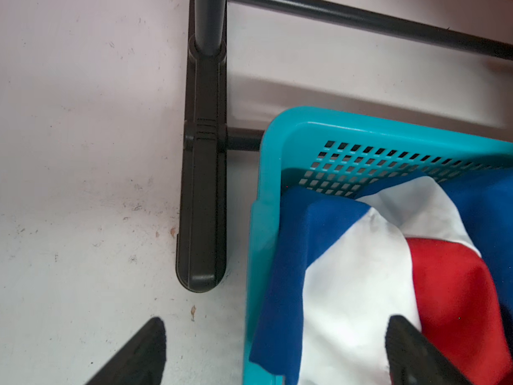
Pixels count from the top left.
remaining gripper advance to the teal basket at (328, 151): 0.131 m
the teal basket at (328, 151) left or right of hand: right
